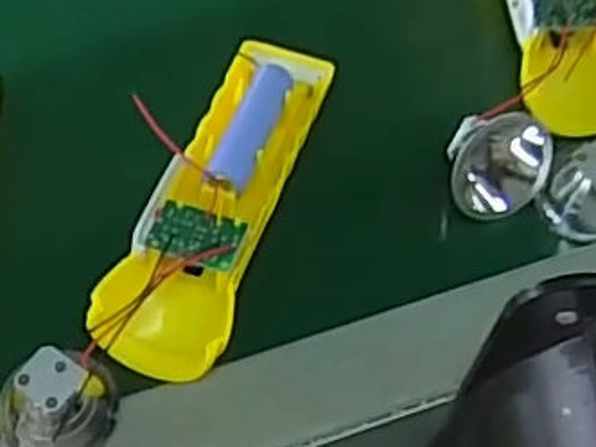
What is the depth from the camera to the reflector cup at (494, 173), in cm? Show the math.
Opposite edges: (500, 113), (500, 219)
Real size parallel to the image plane ≈ 4.4 cm
Apparent size = 219 - 113 = 106 px
Focal length ≈ 1000 px
Depth = focal length * real size / apparent size = 1000 * 4.4 / 106 = 41.5 cm
